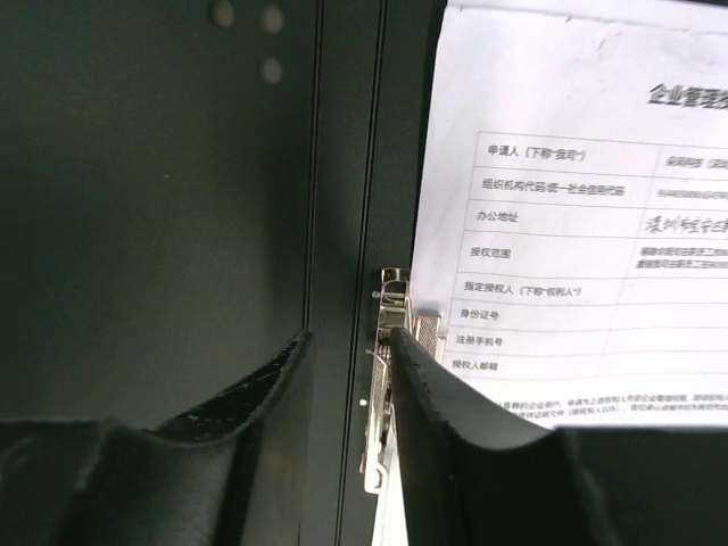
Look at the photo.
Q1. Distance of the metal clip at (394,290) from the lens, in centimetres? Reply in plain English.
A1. From the lens, the metal clip at (394,290) is about 17.5 cm away.

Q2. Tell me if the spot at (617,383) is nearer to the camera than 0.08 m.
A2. no

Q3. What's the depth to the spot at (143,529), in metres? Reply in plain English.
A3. From the viewpoint of this photo, the spot at (143,529) is 0.038 m away.

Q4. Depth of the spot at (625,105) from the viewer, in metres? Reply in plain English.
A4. The spot at (625,105) sits 0.158 m from the camera.

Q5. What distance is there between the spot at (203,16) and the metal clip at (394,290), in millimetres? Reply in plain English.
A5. distance from the spot at (203,16) to the metal clip at (394,290) is roughly 113 mm

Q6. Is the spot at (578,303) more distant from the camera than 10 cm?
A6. yes

